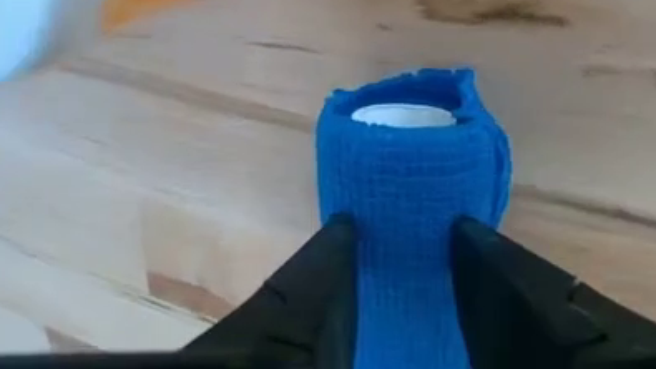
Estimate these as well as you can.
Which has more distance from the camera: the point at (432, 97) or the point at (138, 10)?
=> My answer is the point at (432, 97).
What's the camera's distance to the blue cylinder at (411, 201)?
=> I'd estimate 103 mm.
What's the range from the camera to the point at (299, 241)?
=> It's 166 mm away.
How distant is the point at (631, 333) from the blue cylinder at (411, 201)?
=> About 48 mm.
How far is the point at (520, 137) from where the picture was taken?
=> Somewhere near 122 mm.
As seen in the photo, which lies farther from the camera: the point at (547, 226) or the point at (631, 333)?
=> The point at (547, 226) sits farther back.
